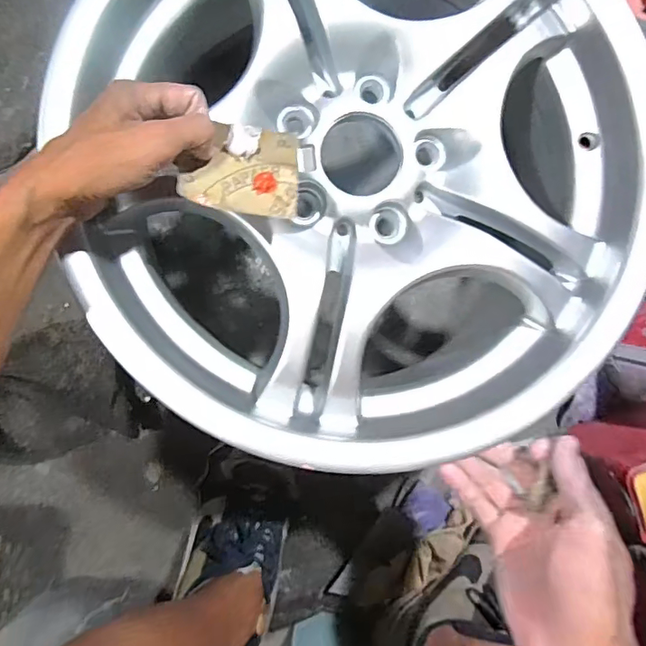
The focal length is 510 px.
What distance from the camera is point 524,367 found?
16.37 inches

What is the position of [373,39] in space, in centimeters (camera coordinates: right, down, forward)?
(4.0, -22.4, 37.8)

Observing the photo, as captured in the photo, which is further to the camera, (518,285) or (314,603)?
(314,603)

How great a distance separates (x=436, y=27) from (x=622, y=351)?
39.9 centimetres

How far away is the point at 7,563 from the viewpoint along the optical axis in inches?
23.56

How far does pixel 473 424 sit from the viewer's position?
40.1 cm

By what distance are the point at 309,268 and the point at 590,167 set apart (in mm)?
260

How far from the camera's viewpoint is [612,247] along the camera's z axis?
1.354 feet

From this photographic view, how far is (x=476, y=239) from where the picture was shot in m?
0.40

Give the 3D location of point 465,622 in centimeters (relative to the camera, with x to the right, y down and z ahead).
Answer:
(13.7, 28.3, 54.8)

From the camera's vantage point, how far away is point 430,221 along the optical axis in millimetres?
398

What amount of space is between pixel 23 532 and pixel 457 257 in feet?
1.83

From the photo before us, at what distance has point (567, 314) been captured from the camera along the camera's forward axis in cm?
41.9

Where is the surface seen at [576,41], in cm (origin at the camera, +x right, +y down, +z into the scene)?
(21.2, -23.6, 40.5)

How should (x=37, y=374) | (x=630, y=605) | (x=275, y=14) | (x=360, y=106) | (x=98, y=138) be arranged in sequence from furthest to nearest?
(x=37, y=374)
(x=360, y=106)
(x=275, y=14)
(x=630, y=605)
(x=98, y=138)

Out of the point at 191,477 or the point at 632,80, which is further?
the point at 191,477

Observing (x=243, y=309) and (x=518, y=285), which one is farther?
(x=243, y=309)

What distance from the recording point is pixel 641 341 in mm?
557

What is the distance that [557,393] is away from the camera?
394 millimetres

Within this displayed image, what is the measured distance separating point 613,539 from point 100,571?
0.52 meters

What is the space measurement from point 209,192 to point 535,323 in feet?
0.92

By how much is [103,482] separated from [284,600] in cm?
23.5

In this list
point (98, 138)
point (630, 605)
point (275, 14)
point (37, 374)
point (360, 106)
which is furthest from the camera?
point (37, 374)
